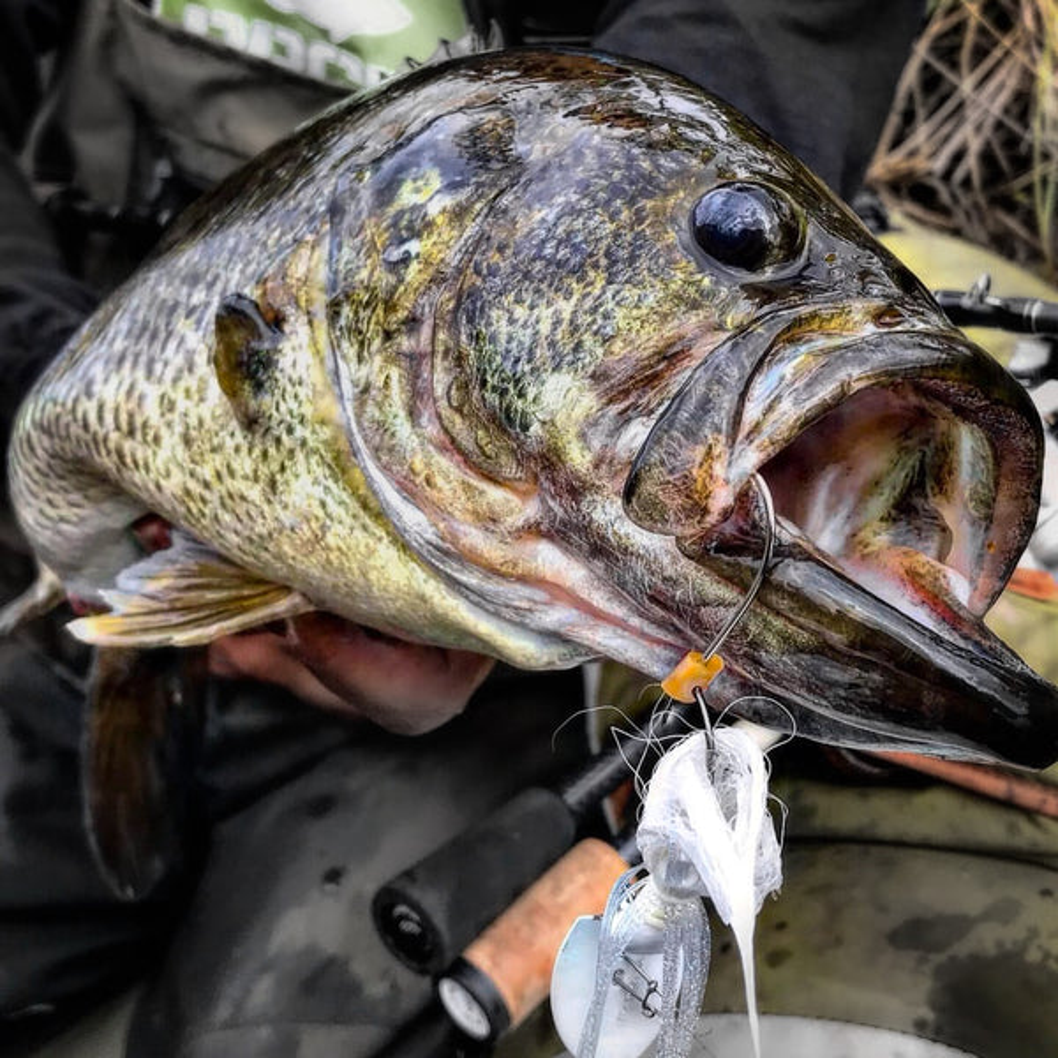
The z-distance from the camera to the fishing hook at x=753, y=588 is 0.21 m.
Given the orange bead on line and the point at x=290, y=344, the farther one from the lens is the point at x=290, y=344.
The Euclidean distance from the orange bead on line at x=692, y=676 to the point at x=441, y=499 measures 0.05 m.
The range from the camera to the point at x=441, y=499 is 0.25 m.
